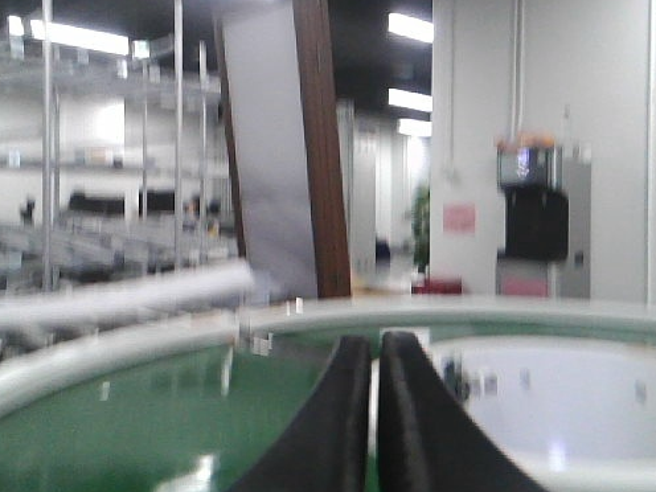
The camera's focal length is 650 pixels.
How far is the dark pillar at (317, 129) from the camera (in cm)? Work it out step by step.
Physical size ≈ 10.5 cm
Opposite edges: (304, 130), (336, 128)
Size in the image = √((336 - 304)² + (130 - 128)²) = 32 px
Distance from the camera = focal length × physical size / size in the image = 650 × 10.5 / 32 = 213.3 cm
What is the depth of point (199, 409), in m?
0.867
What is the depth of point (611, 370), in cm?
114.6
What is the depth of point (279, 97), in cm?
213.3
